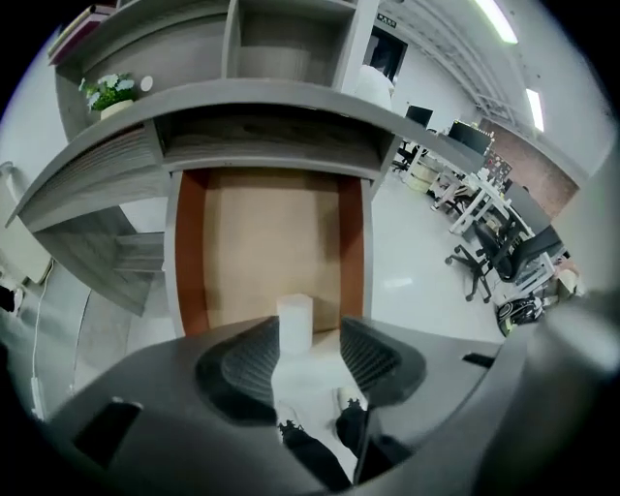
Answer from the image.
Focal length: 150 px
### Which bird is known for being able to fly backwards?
The hummingbird

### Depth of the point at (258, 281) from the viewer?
Approximately 0.160 m

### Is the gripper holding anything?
No, a pale block-like object is near the gap between its fingers, but it doesn't clearly look gripped.

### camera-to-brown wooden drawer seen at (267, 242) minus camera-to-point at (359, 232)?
Approximately 0.024 m

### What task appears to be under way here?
It looks like a pale object is being put into or taken out of a drawer.

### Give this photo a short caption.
Gripper above an open desk drawer

